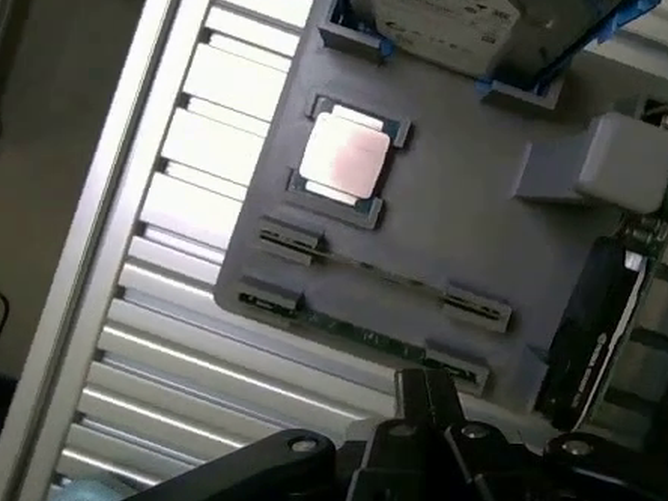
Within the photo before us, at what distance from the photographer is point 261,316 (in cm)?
34.7

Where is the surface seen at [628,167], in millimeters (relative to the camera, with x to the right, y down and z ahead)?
(98, -27, 189)

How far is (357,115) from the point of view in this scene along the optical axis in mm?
320

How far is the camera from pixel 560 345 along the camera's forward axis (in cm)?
29.5

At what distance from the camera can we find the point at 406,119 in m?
0.318

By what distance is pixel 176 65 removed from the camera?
346 mm

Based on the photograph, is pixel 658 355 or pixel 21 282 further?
pixel 21 282

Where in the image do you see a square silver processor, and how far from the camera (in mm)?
[345, 161], 320 mm

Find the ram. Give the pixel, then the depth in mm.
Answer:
(379,271), 334 mm

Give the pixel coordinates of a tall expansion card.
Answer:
[634, 259]

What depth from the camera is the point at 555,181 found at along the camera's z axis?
25.0 cm

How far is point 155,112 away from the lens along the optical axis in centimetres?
35.0

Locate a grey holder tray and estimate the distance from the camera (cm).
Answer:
(485, 227), 33.0 cm

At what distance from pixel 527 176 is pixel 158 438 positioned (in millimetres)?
266

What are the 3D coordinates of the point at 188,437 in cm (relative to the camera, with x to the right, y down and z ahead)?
(-8.6, 11.1, 36.7)

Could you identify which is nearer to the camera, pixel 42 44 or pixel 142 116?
pixel 142 116

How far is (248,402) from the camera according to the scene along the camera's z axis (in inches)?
14.31

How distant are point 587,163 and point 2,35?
1.269 meters

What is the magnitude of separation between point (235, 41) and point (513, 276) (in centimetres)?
21.1

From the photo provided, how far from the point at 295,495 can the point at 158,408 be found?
292 millimetres
